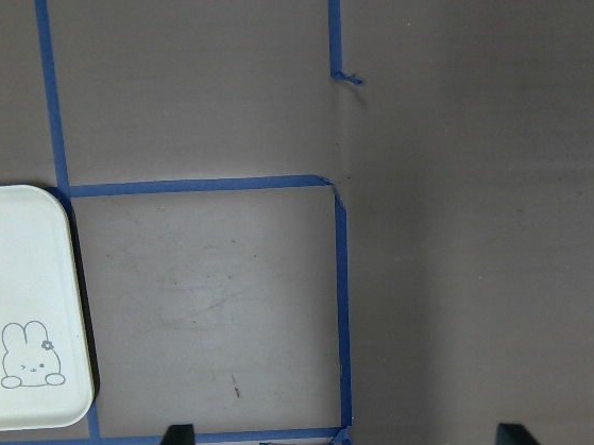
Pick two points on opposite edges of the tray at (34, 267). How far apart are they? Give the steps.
Actual size ≈ 22.9 cm
Opposite edges: (34, 186), (34, 428)
Size in the image = 428 - 186 = 242 px
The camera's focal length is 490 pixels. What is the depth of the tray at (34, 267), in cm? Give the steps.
Distance = focal length · actual size / size in the image = 490 · 22.9 / 242 = 46.4 cm
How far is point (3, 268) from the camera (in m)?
0.436
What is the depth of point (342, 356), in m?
0.457
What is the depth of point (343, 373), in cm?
46.0
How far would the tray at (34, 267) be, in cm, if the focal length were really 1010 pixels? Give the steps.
Distance = focal length · actual size / size in the image = 1010 · 22.9 / 242 = 95.6 cm
